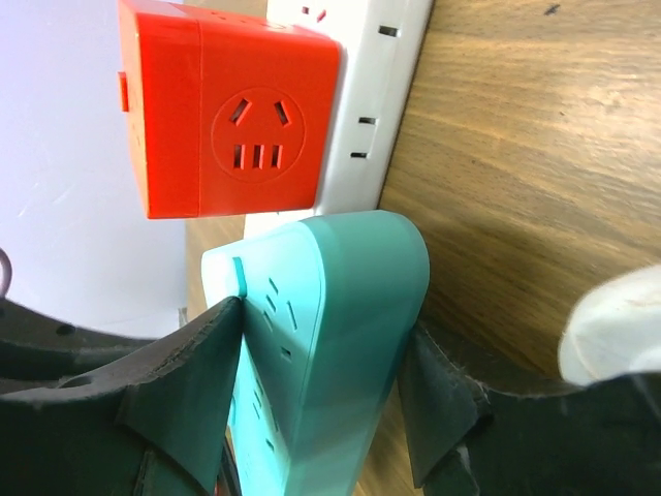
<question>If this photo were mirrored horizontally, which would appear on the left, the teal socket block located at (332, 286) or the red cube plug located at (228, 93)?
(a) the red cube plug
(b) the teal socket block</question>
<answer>b</answer>
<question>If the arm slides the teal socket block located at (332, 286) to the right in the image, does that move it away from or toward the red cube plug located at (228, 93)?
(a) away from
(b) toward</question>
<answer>a</answer>
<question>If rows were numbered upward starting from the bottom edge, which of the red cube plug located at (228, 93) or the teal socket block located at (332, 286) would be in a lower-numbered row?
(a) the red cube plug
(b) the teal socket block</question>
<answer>b</answer>
